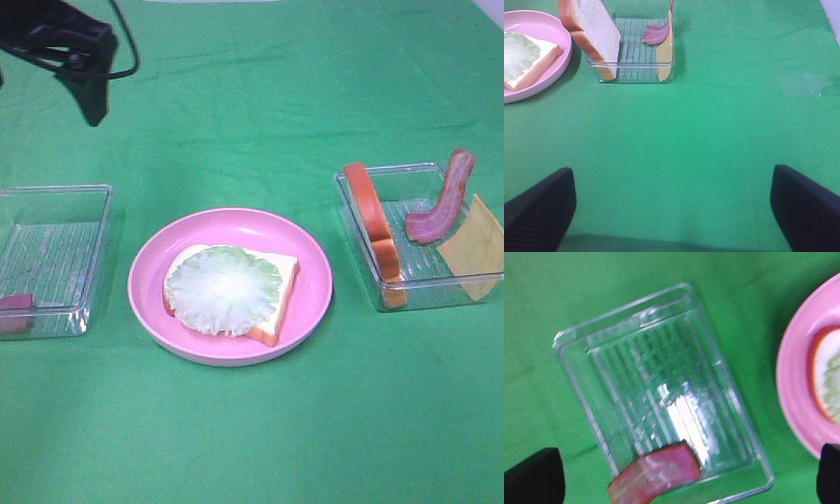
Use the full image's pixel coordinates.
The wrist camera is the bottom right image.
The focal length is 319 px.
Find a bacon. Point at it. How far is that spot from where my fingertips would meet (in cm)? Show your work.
Where the fingertips would meet: pixel (690, 468), depth ≈ 12.1 cm
Bacon: pixel (654, 479), depth ≈ 32.9 cm
Ahead = object depth - fingertip depth = 32.9 - 12.1 = 20.8 cm
Right of the fingertips ≈ -3.7 cm
Down from the fingertips ≈ 6.6 cm
Total distance = sqrt(ahead^2 + right^2 + down^2) = sqrt(20.8^2 + (-3.7)^2 + 6.6^2) = 22.1 cm
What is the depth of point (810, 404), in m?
0.308
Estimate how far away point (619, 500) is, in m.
0.275
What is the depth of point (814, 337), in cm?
30.4
